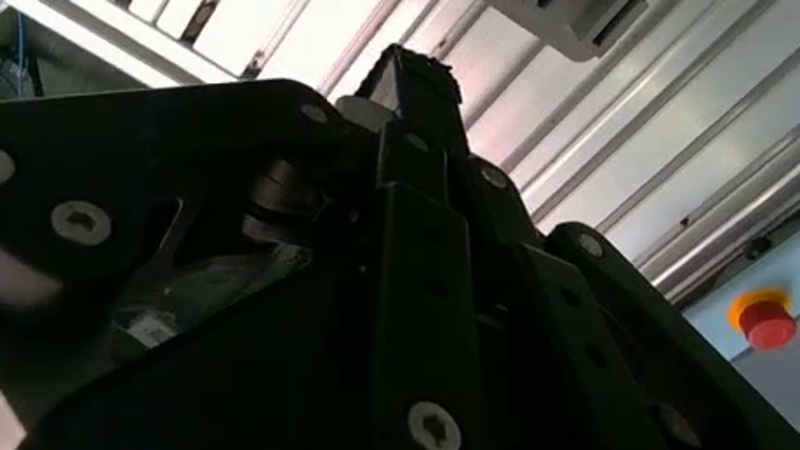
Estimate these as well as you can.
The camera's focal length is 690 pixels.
- Grasp planning: width of the red button, in cm? Tell me briefly.
- Roughly 2.7 cm.
- Give the depth of the red button relative to the camera. Report lengths in cm. Tell me briefly.
- That's 40.2 cm.
